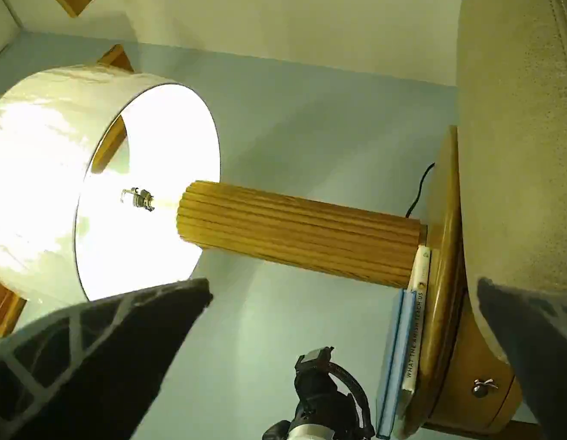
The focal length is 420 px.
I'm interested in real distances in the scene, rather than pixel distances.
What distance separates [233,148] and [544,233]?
3.947 ft

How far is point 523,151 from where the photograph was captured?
185mm

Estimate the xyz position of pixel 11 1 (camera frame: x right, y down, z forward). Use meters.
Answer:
(-1.207, -0.922, 1.675)

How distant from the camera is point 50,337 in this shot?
0.081 metres

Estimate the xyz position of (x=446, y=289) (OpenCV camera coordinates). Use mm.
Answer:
(177, 79, 446)

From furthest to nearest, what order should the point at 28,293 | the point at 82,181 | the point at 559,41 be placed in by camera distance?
the point at 28,293 > the point at 82,181 > the point at 559,41

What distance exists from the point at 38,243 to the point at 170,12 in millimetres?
1150

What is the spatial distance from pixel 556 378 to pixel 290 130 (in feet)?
4.220

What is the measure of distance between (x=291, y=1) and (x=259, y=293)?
0.897 metres

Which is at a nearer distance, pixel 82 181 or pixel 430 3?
pixel 82 181

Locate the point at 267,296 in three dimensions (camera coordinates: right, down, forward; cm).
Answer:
(-4.4, 19.4, 106.8)

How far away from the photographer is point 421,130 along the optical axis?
49.61 inches

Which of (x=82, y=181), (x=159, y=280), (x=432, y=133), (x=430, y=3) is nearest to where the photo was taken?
(x=82, y=181)

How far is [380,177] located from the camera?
3.928 feet

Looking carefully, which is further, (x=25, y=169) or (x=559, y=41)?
(x=25, y=169)

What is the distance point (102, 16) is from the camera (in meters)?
1.586

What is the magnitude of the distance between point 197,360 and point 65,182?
1.883ft

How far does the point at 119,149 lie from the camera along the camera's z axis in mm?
1375

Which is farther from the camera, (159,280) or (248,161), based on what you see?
(248,161)

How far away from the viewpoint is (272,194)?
74.4 centimetres

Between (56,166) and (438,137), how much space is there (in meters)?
1.039

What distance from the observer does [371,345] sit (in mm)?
981

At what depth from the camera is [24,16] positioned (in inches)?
68.79
